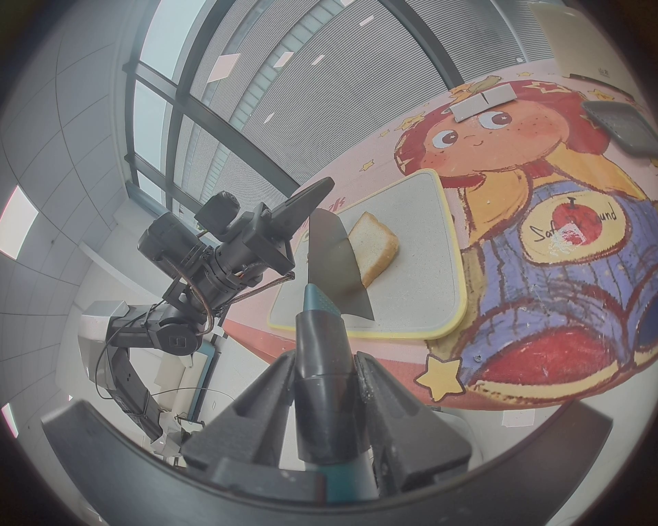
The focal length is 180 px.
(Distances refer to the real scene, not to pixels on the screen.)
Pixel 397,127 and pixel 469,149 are 269 mm apart.
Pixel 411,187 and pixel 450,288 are 140 mm apart.
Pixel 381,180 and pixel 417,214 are 126 mm apart.
